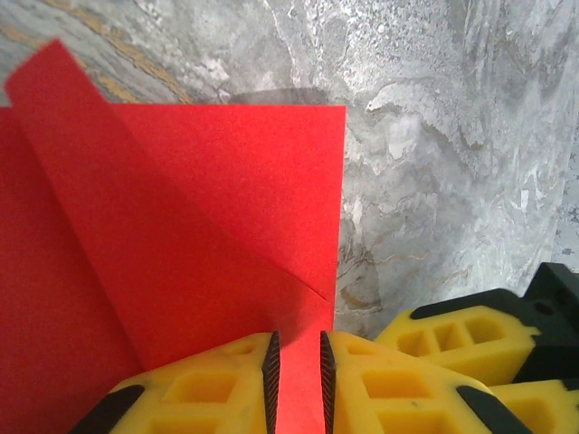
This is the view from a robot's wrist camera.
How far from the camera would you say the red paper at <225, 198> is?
2.9 in
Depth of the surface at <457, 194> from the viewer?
7.2 in
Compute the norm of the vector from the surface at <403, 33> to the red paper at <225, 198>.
3.5 in
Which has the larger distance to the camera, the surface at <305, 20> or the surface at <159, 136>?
the surface at <305, 20>
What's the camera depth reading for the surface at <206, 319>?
3.0 in
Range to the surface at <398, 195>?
5.4 in
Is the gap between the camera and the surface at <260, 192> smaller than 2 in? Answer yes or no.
no
